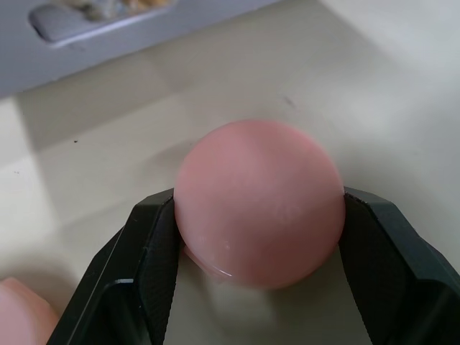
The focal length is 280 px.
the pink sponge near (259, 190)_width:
54 mm
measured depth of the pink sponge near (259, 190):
87 mm
